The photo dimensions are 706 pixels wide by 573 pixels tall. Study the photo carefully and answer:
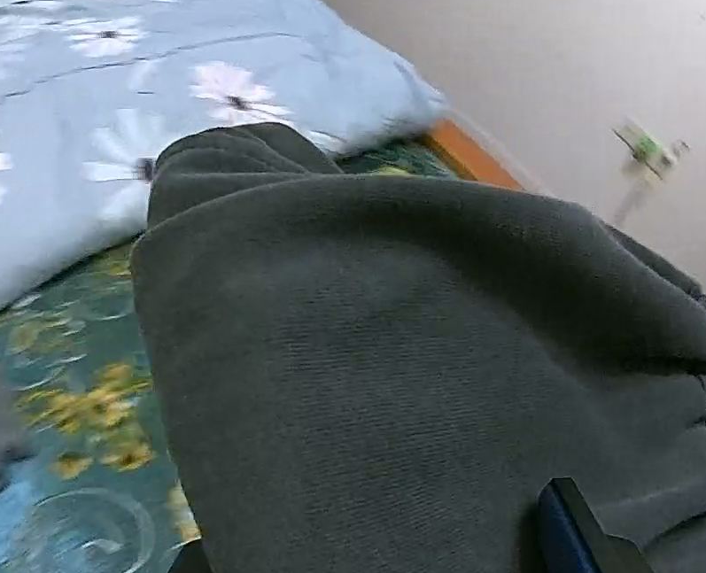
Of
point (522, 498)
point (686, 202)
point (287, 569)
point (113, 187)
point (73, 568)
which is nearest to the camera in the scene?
point (287, 569)

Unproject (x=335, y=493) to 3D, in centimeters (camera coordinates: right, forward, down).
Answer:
(-0.4, 9.3, 3.8)

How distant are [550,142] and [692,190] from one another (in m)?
0.60

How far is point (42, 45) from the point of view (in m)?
0.70

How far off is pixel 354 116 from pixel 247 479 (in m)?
0.83

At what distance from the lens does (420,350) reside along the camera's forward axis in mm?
114

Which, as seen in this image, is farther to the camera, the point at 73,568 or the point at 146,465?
the point at 146,465

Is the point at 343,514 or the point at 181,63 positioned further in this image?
the point at 181,63

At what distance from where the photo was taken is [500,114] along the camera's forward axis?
6.900ft

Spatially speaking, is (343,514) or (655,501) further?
(655,501)

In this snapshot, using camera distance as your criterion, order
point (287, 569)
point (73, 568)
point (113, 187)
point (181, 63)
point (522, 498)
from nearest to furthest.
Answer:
point (287, 569) < point (522, 498) < point (73, 568) < point (113, 187) < point (181, 63)

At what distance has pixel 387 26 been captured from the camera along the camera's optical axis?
2.28 meters

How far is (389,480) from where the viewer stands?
9.8 centimetres

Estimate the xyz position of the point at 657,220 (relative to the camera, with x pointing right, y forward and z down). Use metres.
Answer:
(1.135, 1.793, -0.277)

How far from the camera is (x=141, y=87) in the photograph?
707 mm

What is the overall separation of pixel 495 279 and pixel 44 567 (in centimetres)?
45.1

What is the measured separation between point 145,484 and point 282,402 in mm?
425

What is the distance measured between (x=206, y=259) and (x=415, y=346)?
49 mm

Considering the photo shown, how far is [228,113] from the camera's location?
29.71 inches

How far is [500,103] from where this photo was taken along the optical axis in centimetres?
208.3

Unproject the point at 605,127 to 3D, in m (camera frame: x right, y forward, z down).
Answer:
(0.929, 1.812, -0.623)

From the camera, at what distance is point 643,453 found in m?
0.12
